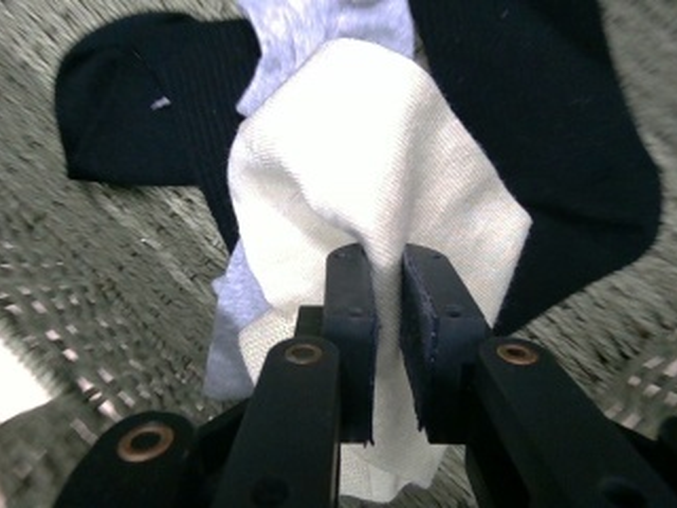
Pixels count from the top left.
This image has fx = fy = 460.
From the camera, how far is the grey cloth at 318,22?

approx. 17.4 cm

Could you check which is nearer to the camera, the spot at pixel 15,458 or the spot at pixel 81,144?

the spot at pixel 15,458

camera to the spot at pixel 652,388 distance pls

approx. 16.9 cm

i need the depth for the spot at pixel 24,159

approx. 21.1 cm

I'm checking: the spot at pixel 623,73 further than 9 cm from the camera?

yes

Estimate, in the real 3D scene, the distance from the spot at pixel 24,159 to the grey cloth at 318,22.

approx. 14.9 cm

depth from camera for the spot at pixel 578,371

approx. 19.4 cm

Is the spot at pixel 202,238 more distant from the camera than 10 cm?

yes

